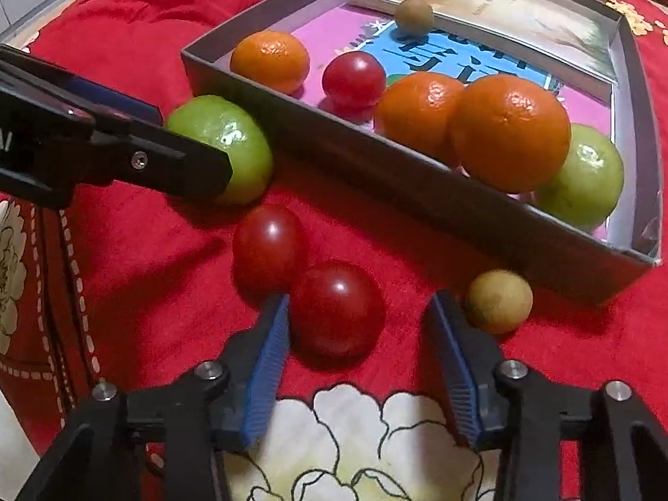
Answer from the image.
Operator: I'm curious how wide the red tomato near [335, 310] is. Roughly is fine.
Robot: 1 in
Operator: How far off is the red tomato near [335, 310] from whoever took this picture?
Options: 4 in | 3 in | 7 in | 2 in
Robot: 4 in
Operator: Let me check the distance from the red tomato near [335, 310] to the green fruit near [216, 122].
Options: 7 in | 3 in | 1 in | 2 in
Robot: 3 in
